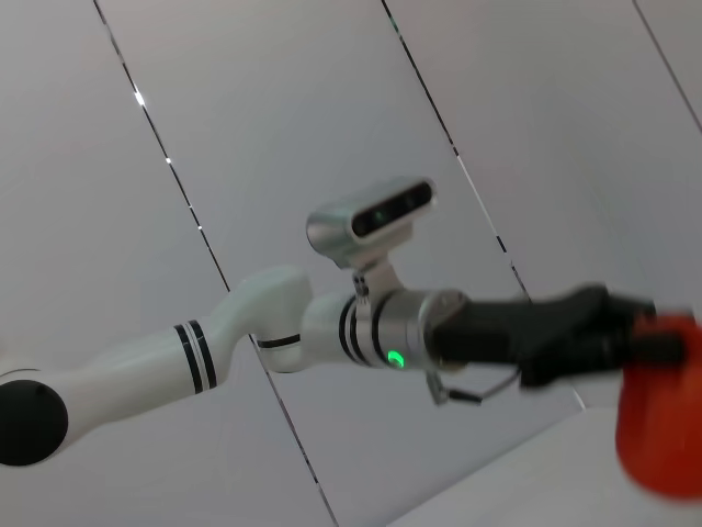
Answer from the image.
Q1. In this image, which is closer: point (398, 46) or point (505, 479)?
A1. It's point (505, 479).

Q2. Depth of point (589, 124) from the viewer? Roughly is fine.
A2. Maybe 797 mm.

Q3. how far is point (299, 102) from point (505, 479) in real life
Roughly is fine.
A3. Best guess: 607 mm.

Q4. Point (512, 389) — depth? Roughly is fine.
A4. Its depth is about 997 mm.

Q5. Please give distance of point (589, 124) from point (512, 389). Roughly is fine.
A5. The distance is about 408 mm.

